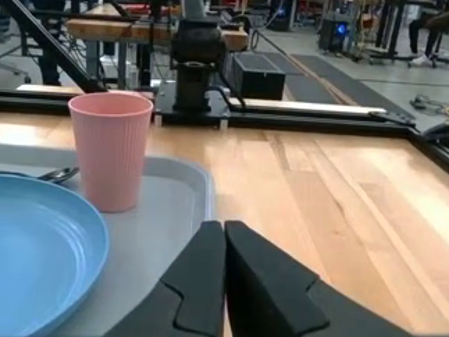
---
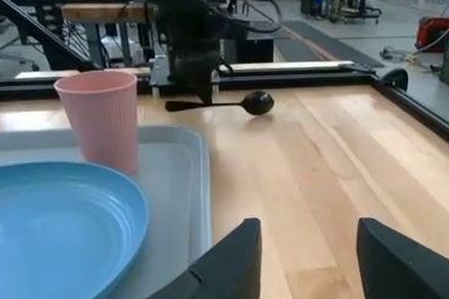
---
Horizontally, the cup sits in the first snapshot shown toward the left.
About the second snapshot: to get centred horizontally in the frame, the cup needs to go right.
